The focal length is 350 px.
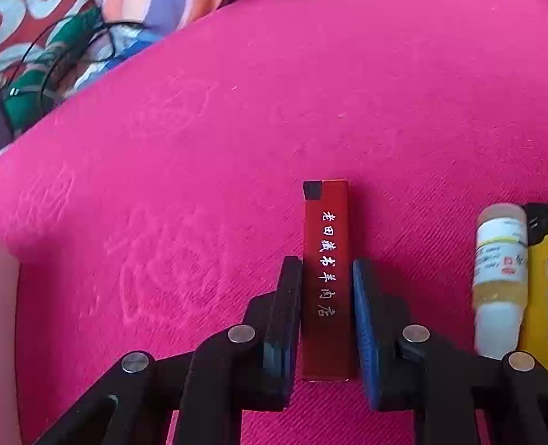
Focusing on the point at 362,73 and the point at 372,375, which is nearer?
the point at 372,375

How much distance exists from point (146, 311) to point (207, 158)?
8.3 centimetres

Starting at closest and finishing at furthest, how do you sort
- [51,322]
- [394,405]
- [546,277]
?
[394,405] → [546,277] → [51,322]

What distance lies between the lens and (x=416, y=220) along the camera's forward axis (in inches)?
5.35

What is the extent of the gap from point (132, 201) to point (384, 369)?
145 millimetres

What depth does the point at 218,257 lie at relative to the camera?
144 millimetres

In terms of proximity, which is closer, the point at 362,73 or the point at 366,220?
the point at 366,220

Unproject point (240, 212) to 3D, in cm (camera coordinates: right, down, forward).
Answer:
(-1.5, -0.4, 15.4)

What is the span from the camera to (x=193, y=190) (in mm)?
166

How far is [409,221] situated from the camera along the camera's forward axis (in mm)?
136

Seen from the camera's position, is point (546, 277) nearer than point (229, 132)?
Yes

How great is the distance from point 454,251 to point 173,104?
0.598ft

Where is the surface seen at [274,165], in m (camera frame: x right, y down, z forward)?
(0.000, -0.027, 0.165)

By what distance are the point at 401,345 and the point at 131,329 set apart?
0.11 m

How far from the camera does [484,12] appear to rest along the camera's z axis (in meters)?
0.22

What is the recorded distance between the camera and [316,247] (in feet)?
0.41

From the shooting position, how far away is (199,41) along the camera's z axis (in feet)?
0.82

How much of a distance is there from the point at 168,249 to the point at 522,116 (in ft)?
0.66

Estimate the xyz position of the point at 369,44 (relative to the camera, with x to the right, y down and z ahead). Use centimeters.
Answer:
(6.3, -12.2, 21.1)

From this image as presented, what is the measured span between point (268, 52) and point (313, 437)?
0.745 ft

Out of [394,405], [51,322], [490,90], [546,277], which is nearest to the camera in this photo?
[394,405]

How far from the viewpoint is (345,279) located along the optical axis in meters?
0.12

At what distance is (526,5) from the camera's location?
226mm
